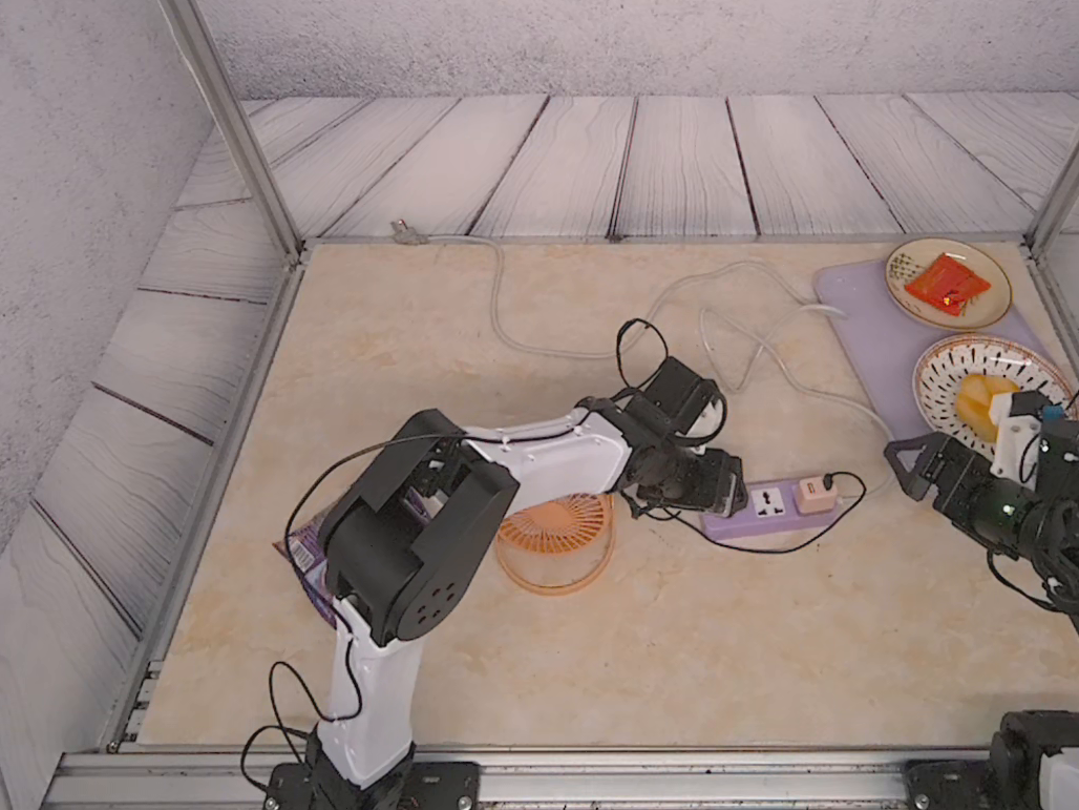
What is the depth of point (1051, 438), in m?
0.630
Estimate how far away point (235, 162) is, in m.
1.118
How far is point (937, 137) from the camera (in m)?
1.131
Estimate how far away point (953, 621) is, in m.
0.864
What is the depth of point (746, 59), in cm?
103.3
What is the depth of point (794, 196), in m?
1.210
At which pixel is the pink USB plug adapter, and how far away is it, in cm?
(810, 491), 87.9 cm
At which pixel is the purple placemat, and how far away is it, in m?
(884, 345), 1.093 m
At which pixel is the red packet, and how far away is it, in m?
(949, 282), 1.143 m
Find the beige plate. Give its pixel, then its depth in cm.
(982, 309), 113.4 cm
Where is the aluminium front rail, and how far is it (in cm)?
(541, 806), 75.8 cm
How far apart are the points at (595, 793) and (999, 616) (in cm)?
46.6
